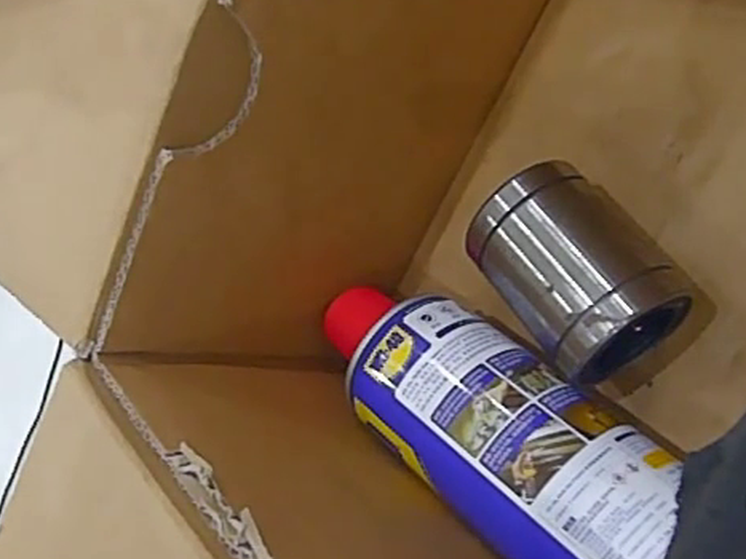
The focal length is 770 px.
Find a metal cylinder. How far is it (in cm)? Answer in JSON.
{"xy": [583, 275], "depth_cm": 25.6}
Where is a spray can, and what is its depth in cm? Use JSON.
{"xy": [563, 486], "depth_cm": 24.7}
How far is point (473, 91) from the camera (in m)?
0.321
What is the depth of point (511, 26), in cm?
31.1
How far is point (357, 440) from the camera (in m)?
0.318
